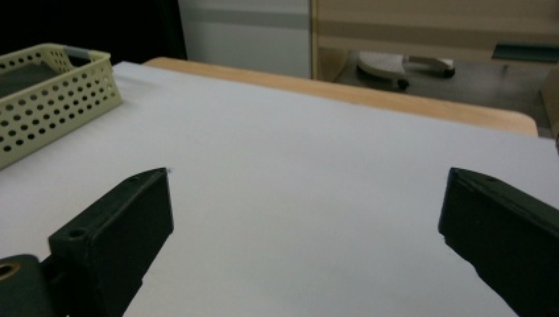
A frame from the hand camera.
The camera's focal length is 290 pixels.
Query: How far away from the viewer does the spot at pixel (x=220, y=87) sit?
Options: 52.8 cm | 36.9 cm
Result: 52.8 cm
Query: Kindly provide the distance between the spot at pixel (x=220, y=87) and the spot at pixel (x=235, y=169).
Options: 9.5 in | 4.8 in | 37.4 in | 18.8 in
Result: 9.5 in
